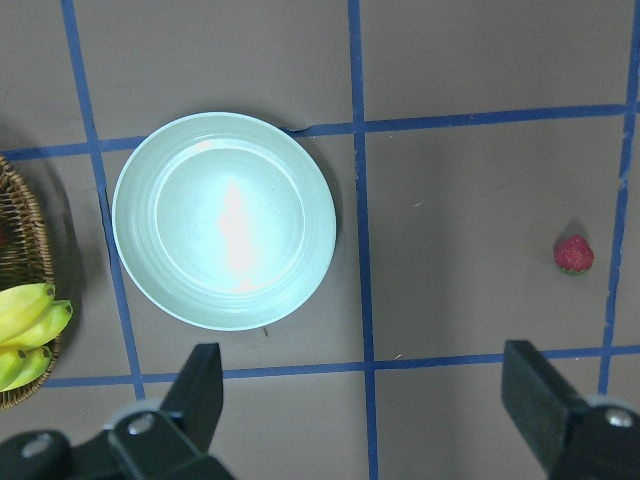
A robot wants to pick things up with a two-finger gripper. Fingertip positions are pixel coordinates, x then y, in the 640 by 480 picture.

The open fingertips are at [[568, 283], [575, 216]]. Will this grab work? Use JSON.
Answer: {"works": true}

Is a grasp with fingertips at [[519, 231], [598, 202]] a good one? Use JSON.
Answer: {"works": false, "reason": "misses"}

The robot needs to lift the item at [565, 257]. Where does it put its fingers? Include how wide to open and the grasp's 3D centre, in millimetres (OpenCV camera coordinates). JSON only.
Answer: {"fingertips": [[552, 275], [587, 226]], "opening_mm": 54, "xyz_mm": [224, 12, 434]}

